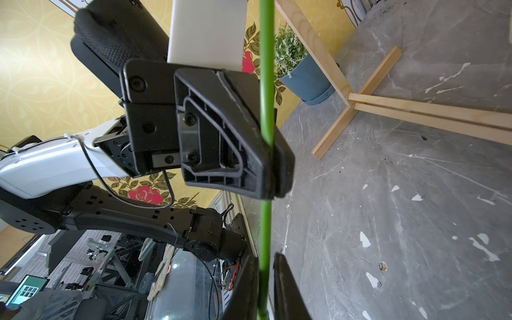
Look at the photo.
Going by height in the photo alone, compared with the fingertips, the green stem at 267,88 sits higher.
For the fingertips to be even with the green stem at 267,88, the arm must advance 1.2cm.
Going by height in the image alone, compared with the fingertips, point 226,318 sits lower.
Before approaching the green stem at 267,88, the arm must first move 0.2cm to the right and 8.0cm up.
